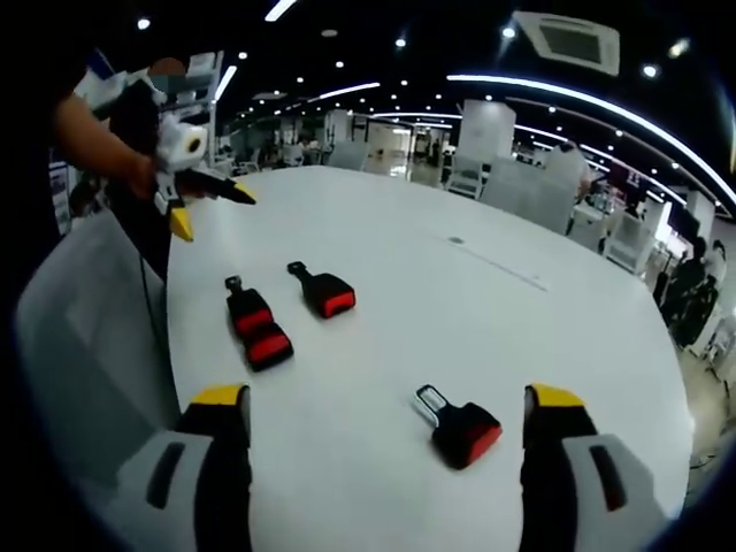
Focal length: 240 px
farther from camera: the surface at (x=349, y=115) than the surface at (x=474, y=166)?
Yes
does the surface at (x=262, y=114) exceed 4 m in distance from the camera
Yes
how far apart the surface at (x=349, y=115) and the surface at (x=523, y=311)
I need it in m. Roughly is fine.
6.8
In this picture, how far from the camera is the surface at (x=372, y=350)? I need it in m. Roughly is fine.
0.3
